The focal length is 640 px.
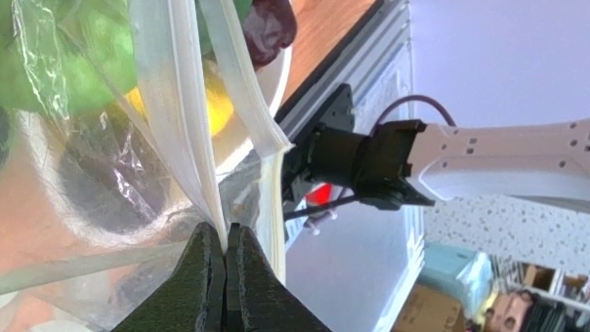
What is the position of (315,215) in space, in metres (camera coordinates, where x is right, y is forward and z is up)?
(0.022, 0.776, -0.059)

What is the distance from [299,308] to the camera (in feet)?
0.311

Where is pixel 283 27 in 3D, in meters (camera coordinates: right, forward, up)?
(-0.009, 0.445, 0.097)

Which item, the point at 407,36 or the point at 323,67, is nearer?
the point at 323,67

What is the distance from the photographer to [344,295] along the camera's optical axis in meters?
0.925

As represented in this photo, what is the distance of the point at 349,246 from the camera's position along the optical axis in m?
0.901

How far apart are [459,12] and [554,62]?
13.9cm

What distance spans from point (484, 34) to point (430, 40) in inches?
3.08

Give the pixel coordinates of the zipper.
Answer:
(171, 64)

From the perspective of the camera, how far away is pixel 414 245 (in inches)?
46.83

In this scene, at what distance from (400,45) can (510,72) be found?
154 mm

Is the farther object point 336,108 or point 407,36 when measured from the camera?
point 407,36

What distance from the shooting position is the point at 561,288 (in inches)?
172.97

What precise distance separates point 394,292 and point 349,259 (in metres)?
0.262

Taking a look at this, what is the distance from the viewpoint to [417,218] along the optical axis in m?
1.167

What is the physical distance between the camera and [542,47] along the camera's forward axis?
86.2 centimetres

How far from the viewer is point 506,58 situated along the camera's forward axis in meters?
0.897
